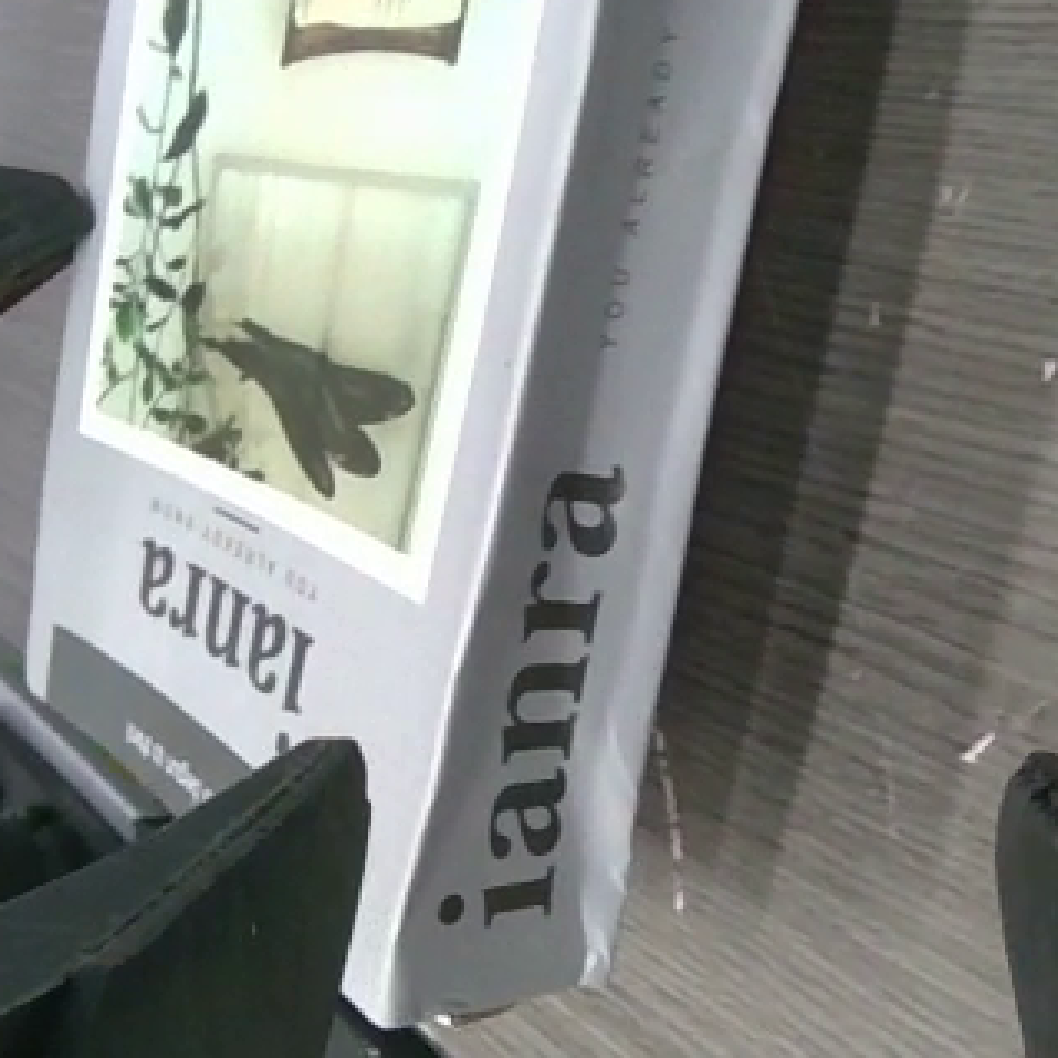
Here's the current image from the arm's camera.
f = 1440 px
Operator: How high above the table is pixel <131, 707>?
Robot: about 6.7 cm
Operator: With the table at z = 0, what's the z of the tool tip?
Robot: about 8.2 cm
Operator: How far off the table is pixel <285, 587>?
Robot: about 6.8 cm
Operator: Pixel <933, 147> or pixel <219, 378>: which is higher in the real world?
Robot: pixel <219, 378>
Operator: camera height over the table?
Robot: about 18.7 cm
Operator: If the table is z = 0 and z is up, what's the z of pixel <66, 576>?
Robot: about 6.9 cm
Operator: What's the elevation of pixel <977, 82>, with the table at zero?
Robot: about 0.0 cm
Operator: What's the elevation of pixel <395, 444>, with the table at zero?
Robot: about 6.9 cm
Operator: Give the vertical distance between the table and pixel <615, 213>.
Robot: about 5.8 cm
